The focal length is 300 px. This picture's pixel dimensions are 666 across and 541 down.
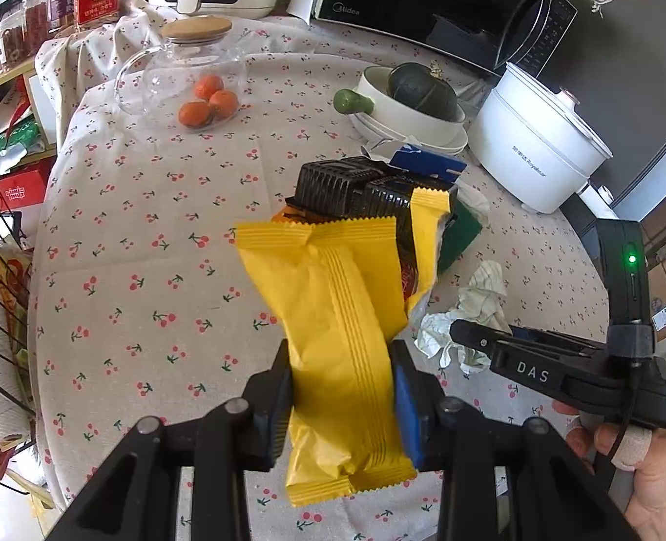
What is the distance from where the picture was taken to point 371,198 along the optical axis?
0.188 meters

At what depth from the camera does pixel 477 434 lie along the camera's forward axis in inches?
2.47

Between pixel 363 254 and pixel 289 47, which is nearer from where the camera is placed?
pixel 363 254

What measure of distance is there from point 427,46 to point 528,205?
30.7 centimetres

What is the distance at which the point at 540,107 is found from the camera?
0.293m

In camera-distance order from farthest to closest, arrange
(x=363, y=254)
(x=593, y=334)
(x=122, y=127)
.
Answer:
(x=593, y=334), (x=122, y=127), (x=363, y=254)

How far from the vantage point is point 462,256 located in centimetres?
30.2

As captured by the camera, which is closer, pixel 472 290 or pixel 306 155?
pixel 472 290

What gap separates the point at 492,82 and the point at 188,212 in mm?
627

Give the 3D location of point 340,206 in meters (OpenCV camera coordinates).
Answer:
(0.005, -0.043, 0.199)

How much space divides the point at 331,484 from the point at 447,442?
0.185 feet

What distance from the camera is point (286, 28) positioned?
34.4 centimetres

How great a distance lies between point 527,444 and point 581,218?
70.8cm

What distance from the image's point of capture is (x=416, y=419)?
0.072 m

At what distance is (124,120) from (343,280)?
382 millimetres

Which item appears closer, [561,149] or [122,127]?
[122,127]

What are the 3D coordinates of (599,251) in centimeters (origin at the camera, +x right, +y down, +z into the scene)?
(59.0, -4.5, 47.0)

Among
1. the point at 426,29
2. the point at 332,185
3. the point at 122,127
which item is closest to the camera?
the point at 332,185

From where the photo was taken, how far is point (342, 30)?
1.207 feet

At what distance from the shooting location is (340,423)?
98 millimetres

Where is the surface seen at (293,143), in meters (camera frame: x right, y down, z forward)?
(-0.047, -0.150, 0.332)

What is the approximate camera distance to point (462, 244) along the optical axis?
10.64 inches

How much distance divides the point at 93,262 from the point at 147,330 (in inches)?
3.36
